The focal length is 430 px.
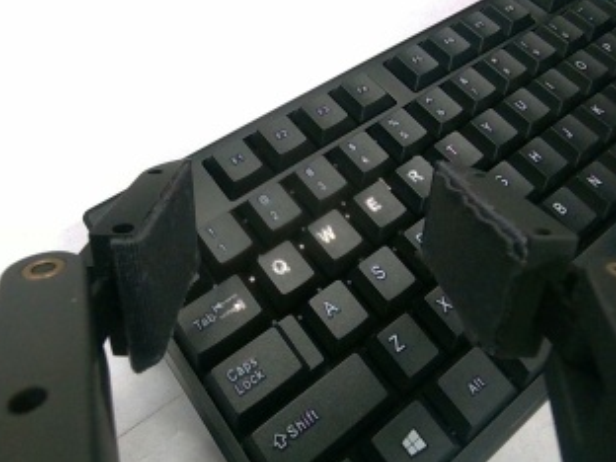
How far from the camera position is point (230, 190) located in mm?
141

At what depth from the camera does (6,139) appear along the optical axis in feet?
0.536

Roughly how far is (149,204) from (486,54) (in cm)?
15.8

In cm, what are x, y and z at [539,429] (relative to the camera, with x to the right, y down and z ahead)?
(7.0, 6.0, 13.3)

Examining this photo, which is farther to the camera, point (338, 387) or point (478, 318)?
point (338, 387)

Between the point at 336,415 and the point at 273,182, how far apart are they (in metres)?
0.074

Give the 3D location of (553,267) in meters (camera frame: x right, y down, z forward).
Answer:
(0.041, 0.006, 0.074)

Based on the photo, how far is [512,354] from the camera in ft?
0.263

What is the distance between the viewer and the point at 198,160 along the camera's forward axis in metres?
0.146

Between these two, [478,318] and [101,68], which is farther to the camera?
[101,68]

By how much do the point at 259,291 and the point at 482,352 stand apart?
0.066 meters

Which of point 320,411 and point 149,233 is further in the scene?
point 320,411

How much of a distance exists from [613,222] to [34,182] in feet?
0.683

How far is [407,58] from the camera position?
172mm

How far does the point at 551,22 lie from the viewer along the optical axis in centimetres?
19.0

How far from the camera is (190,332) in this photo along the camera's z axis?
117 mm

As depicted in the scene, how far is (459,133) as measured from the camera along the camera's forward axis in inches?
6.17

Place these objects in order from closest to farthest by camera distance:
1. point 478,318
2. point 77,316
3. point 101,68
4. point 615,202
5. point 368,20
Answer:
point 77,316 < point 478,318 < point 615,202 < point 101,68 < point 368,20

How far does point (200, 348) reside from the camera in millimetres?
115

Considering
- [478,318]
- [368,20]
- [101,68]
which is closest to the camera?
[478,318]

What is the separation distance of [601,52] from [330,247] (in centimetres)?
14.9

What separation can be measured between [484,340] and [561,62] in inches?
5.87

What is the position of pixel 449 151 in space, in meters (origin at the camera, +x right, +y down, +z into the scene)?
(0.049, -0.028, 0.153)
